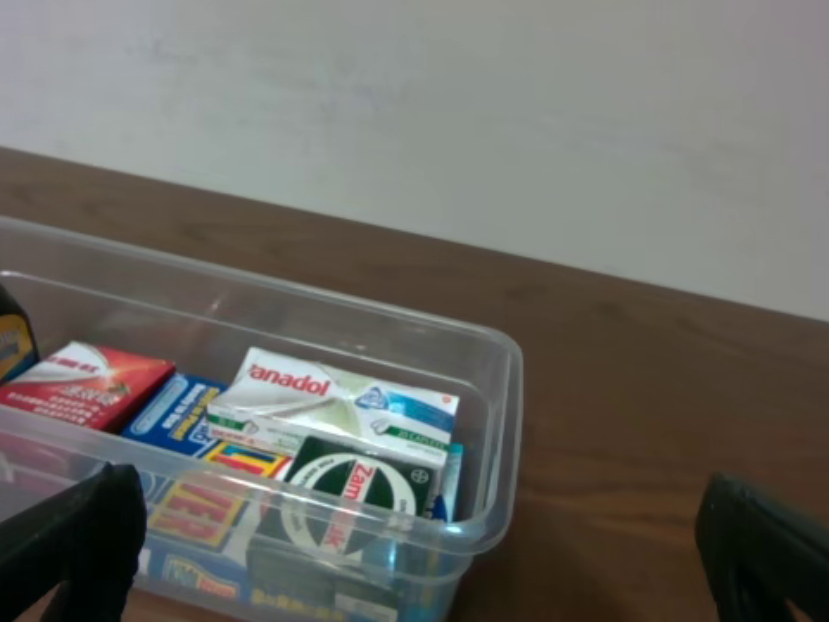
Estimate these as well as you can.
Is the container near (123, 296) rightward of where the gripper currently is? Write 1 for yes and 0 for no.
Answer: 0
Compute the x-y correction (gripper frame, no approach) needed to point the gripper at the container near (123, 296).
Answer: left by 17.4 cm, down by 5.7 cm
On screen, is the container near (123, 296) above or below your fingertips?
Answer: above
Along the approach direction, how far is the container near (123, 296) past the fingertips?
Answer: 22.4 cm
